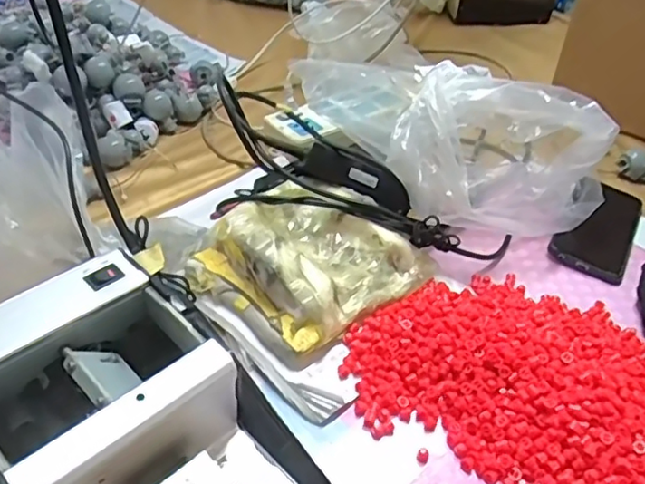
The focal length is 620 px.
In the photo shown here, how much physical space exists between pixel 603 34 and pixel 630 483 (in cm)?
91.0

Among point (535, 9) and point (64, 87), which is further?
point (535, 9)

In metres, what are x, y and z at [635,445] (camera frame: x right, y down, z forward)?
(0.241, 0.157, 0.479)

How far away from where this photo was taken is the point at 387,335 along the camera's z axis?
0.54m

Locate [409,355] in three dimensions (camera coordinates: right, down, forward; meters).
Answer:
(0.073, 0.096, 0.523)

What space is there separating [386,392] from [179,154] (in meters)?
0.43

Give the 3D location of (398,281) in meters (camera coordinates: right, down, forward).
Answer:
(0.073, 0.038, 0.593)

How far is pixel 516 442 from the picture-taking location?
470mm

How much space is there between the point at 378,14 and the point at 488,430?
699mm

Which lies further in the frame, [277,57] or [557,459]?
[277,57]

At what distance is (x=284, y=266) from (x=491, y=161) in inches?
17.40

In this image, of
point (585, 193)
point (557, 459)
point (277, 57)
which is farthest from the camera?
point (277, 57)

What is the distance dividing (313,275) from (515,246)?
0.28 meters

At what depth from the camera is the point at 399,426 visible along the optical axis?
1.622 feet

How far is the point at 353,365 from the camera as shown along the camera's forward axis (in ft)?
1.70

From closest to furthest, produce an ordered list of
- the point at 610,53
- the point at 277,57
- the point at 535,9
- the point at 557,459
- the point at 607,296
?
the point at 557,459, the point at 607,296, the point at 277,57, the point at 610,53, the point at 535,9

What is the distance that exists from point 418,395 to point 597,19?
2.942 ft

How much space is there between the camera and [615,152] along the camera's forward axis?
934 mm

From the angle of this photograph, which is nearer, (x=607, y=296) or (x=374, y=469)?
(x=374, y=469)

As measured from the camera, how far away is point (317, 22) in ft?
3.32

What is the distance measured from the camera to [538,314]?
589 millimetres

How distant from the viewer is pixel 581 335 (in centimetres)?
57.2

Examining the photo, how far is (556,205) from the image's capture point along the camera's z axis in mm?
722
